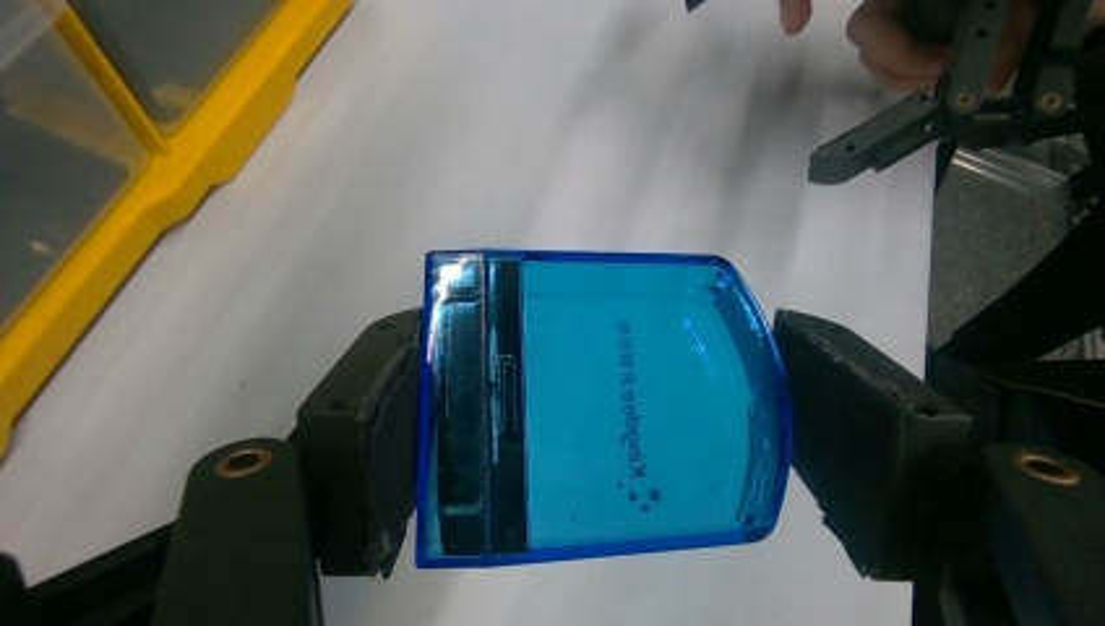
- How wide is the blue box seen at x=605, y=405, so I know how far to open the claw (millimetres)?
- ~53 millimetres.
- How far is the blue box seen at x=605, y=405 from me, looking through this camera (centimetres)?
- ~8.1 centimetres.
